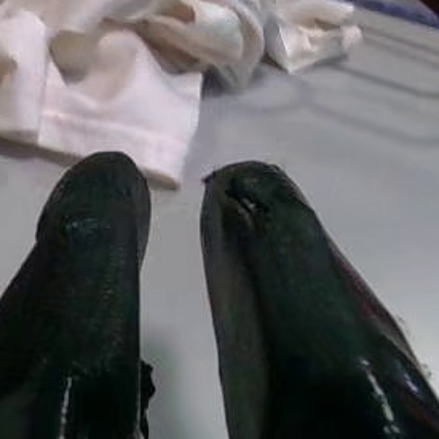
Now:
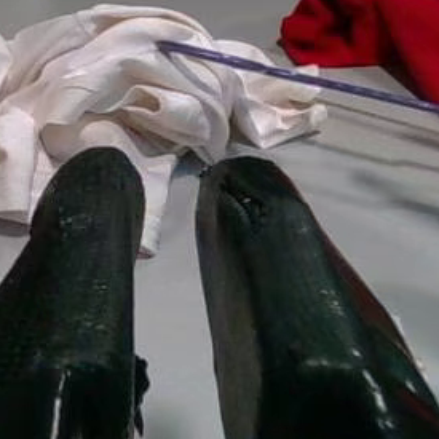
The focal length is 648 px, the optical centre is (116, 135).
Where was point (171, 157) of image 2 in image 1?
[198, 76]
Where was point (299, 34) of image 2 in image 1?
out of view
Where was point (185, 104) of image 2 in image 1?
[221, 16]
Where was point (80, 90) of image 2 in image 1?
out of view
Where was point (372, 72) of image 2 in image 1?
out of view
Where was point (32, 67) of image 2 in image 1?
out of view
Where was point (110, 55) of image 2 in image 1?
out of view
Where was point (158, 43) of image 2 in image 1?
out of view
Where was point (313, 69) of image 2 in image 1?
out of view
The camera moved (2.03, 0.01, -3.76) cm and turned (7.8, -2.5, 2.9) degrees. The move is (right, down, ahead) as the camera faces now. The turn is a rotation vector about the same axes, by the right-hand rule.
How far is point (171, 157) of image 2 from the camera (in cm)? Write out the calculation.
Match in image 1: (198, 76)
Lens distortion: small
With the camera's turn undone = (198, 76) rotated by (-7.8, 2.5, -2.9) degrees = (226, 159)
Shift in x = 226 - 171 = 55 px
Pixels from centre = 226 - 116 = 110 px
Depth = (focal length × move right - pixels from centre × move ahead) / shift = (648 × 2.03 - 110 × (-3.76)) / 55 = (1315.44 - (-413.6)) / 55 = 1729.04 / 55 = 31.4 cm
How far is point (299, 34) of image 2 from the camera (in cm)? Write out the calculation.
Match in image 1: out of view, so can't triangulate
Depth ≈ 54.2 cm
